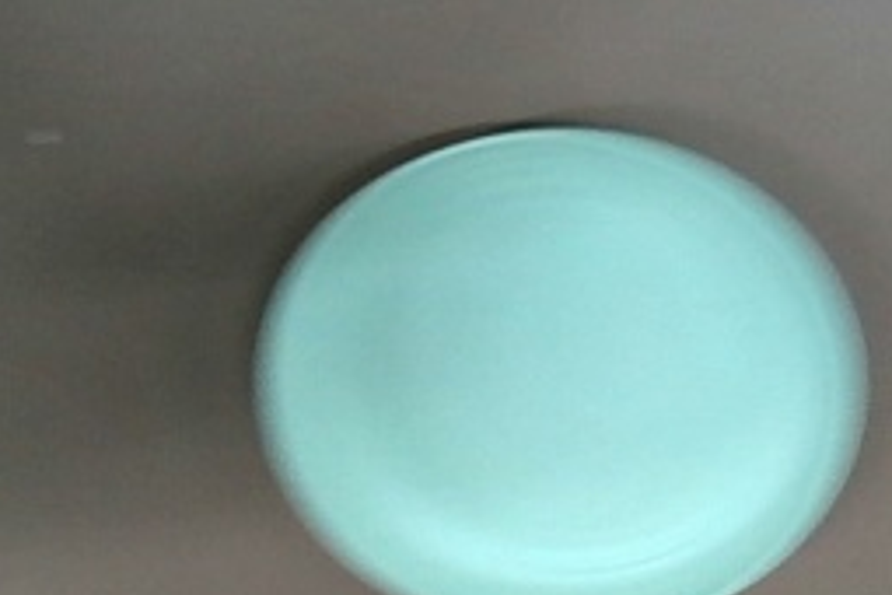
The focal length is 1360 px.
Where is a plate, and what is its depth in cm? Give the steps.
Pixel: (561, 372)
Endpoints: (257, 383), (865, 383)
Span in the image = 865 - 257 = 608 px
True span ≈ 23.2 cm
Distance = focal length * true span / span in the image = 1360 * 23.2 / 608 = 51.9 cm
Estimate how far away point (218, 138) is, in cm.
50.6
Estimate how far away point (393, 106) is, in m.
0.496
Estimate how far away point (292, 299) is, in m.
0.506
